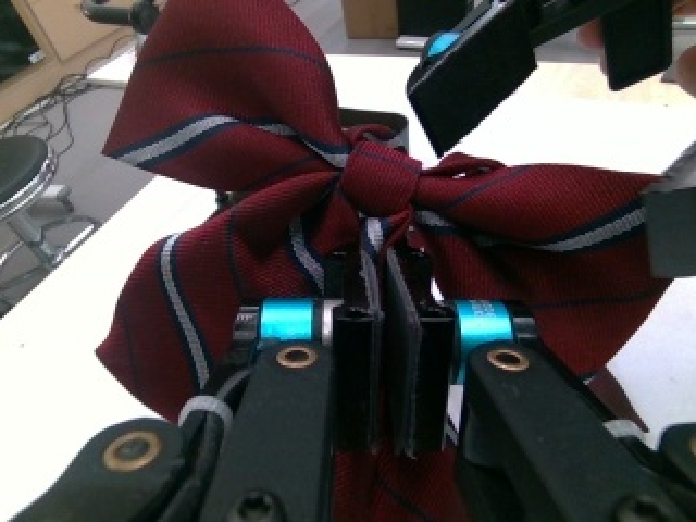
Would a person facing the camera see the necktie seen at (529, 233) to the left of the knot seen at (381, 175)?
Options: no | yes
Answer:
yes
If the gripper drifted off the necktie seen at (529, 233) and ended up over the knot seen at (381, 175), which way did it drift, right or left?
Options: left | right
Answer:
left
